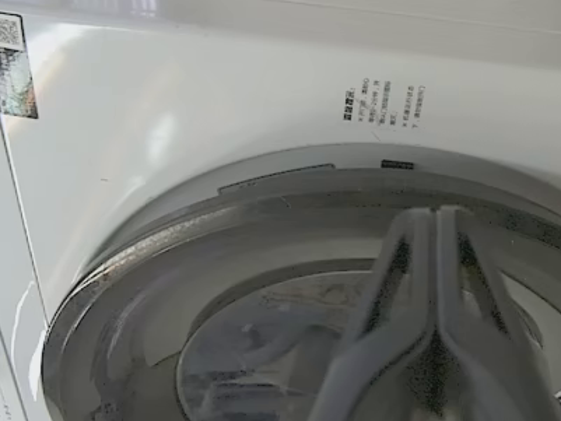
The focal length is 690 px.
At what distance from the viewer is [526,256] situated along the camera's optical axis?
40.1cm

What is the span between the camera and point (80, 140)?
1.491 ft

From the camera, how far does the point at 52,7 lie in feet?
1.324

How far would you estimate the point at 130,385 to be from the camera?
1.781ft

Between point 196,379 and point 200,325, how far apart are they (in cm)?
8.0

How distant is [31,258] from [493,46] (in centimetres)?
35.3

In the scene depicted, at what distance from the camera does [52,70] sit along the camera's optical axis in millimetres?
426

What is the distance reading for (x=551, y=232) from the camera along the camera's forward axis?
0.387m

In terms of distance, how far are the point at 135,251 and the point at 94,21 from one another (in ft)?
0.449

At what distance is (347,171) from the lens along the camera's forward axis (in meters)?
0.391

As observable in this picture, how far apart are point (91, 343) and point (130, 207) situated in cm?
9.5

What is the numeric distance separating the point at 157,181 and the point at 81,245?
0.271ft

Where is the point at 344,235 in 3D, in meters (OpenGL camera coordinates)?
(0.039, -0.016, -0.417)

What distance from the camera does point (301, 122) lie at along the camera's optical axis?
424 millimetres

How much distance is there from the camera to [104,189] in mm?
476

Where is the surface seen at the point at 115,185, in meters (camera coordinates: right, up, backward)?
(-0.104, 0.017, -0.472)

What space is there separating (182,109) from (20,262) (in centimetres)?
18.7

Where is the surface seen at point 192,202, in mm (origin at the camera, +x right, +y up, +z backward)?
(-50, 5, -419)
